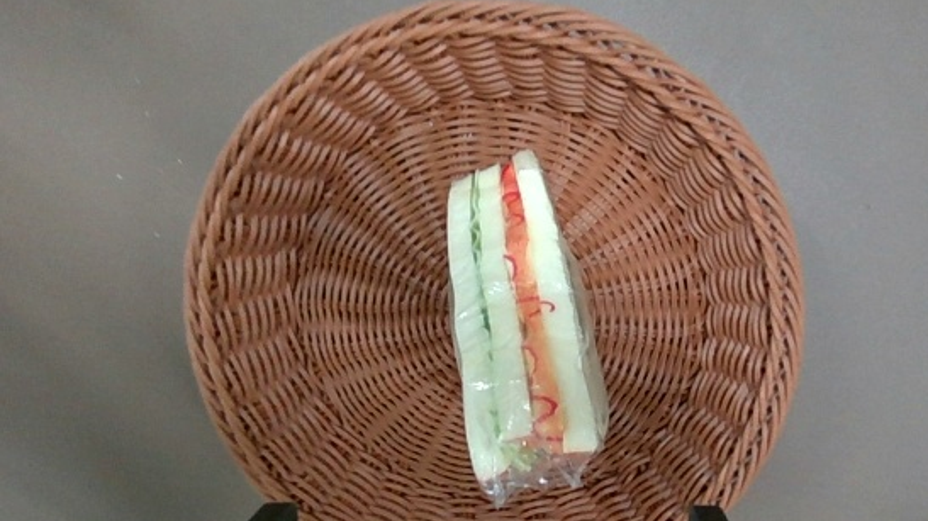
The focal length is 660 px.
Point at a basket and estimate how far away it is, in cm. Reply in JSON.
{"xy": [314, 265], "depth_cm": 35.3}
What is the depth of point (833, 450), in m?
0.37
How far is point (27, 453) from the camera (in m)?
0.39
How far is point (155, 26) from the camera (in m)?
0.34
